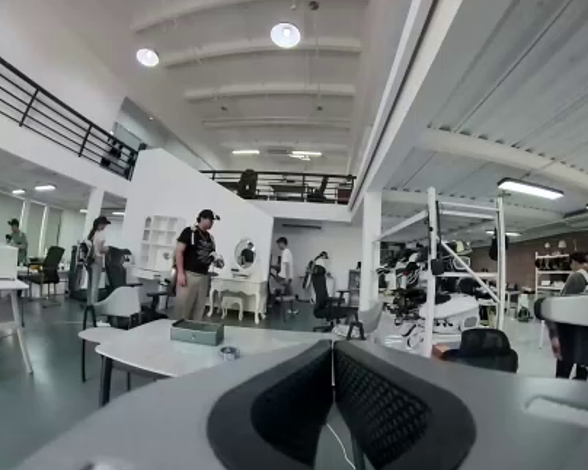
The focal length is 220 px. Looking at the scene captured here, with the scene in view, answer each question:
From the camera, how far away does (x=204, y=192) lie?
5.128 meters

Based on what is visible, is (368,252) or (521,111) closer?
(521,111)

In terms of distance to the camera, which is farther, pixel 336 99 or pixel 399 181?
pixel 336 99

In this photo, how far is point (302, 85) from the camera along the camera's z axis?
6.300m

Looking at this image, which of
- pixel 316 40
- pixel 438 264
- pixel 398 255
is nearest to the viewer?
pixel 438 264

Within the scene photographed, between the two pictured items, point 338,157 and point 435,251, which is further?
point 338,157

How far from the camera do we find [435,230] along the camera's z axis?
1277mm

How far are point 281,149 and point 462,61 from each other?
920.6cm

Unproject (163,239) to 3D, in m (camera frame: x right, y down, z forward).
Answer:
(-3.059, 0.101, 4.944)

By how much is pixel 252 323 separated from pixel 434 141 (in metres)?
4.104

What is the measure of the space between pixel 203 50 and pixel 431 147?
265.73 inches

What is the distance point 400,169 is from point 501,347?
285.8 centimetres

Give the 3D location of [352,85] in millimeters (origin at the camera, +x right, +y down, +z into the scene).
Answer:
(1713, -4800, 6012)

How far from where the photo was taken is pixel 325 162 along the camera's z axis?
977.0cm

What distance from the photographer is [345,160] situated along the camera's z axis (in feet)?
31.274

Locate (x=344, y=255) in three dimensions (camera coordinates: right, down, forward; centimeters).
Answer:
(139.2, 57.6, 600.9)

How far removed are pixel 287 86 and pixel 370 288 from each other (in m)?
6.595

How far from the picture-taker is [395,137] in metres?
1.889

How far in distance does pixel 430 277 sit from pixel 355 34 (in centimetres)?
614.7

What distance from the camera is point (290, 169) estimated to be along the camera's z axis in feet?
33.522

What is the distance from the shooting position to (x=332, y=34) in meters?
4.362

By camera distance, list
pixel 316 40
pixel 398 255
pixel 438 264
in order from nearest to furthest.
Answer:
1. pixel 438 264
2. pixel 398 255
3. pixel 316 40

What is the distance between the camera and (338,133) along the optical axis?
8284mm
